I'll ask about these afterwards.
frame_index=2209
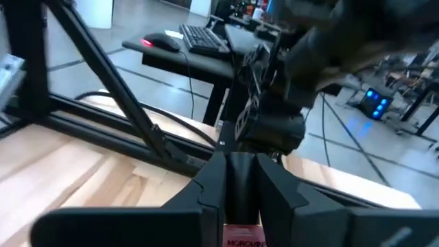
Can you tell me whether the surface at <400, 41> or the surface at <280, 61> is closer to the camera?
The nearer one is the surface at <400, 41>.

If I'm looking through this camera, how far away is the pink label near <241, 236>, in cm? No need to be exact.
Its depth is about 8 cm.

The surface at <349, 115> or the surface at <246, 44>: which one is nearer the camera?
The nearer one is the surface at <246, 44>.

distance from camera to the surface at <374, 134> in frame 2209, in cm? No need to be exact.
I'd estimate 342 cm.

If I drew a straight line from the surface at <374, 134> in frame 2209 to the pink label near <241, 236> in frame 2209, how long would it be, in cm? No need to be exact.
Estimated: 411 cm.

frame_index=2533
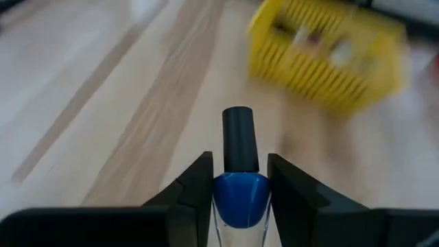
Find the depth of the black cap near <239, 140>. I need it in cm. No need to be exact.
10 cm, roughly.

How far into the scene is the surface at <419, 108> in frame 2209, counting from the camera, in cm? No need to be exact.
The depth is 393 cm.

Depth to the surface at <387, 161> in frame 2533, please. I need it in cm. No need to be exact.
I'd say 21 cm.

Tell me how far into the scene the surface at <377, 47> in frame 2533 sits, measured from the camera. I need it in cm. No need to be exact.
Approximately 27 cm.

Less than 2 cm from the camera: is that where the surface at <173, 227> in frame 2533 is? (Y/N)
N

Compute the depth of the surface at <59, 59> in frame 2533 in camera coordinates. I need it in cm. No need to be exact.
Around 22 cm.

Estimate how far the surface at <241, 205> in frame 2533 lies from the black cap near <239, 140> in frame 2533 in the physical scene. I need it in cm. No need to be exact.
Somewhere around 3 cm.

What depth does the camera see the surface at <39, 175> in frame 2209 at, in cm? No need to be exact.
Depth: 29 cm.

